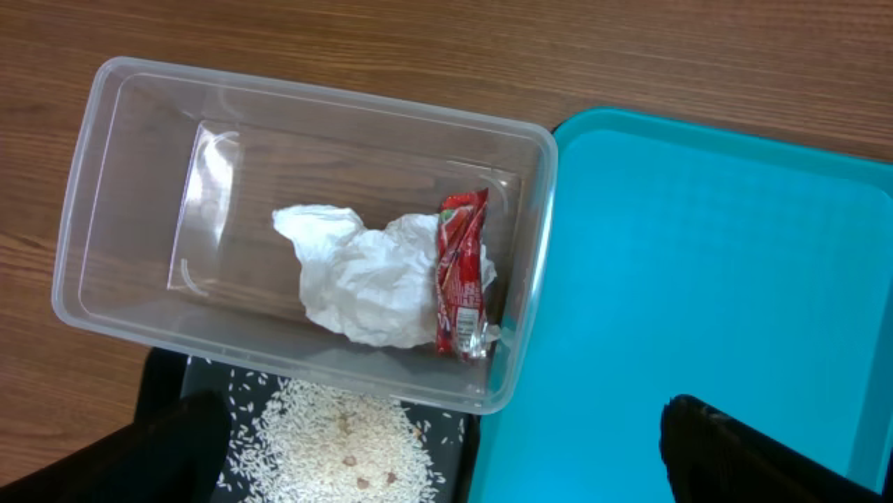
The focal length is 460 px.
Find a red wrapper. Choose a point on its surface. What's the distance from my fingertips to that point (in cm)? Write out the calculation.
Where the fingertips would meet: pixel (443, 411), depth ≈ 9.5 cm
Red wrapper: pixel (463, 208), depth ≈ 36.0 cm
Forward = object depth - fingertip depth = 36.0 - 9.5 = 26.5 cm
Right of the fingertips ≈ 1.3 cm
Down from the fingertips ≈ -6.7 cm
Distance = √(forward² + right² + down²) = √(26.5² + 1.3² + (-6.7)²) = 27.4 cm
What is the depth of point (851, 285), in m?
0.358
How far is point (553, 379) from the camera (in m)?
0.373
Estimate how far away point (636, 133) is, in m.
0.374
